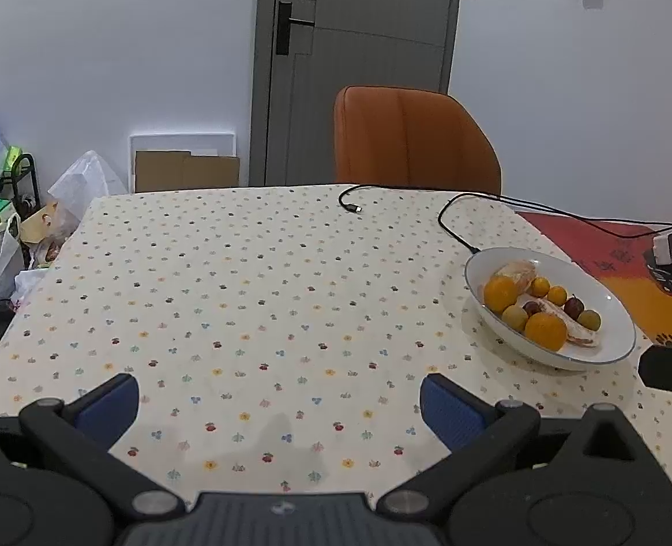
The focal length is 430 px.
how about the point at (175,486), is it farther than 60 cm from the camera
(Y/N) N
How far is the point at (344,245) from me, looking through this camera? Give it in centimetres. The camera sees the point at (344,245) at a depth of 51.9 cm.
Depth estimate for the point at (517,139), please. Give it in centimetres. From where the picture was taken, the point at (517,139) is about 141.4 cm away.
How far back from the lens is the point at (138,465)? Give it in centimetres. Along the camera's viewing axis, the point at (138,465) is 23.1 cm out.
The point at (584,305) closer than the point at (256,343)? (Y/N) N
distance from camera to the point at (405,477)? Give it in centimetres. The point at (405,477) lies at roughly 25.6 cm from the camera.
